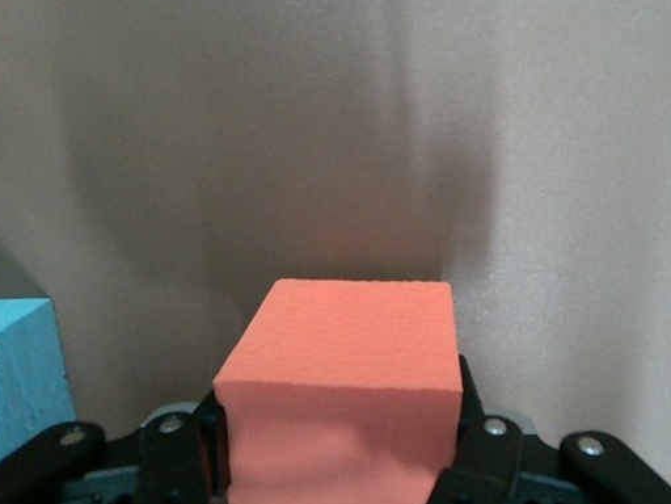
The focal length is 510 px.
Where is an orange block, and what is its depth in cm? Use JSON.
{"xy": [337, 389], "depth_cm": 11.9}
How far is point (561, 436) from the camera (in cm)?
19.4
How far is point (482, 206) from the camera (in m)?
0.17
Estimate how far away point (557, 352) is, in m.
0.19
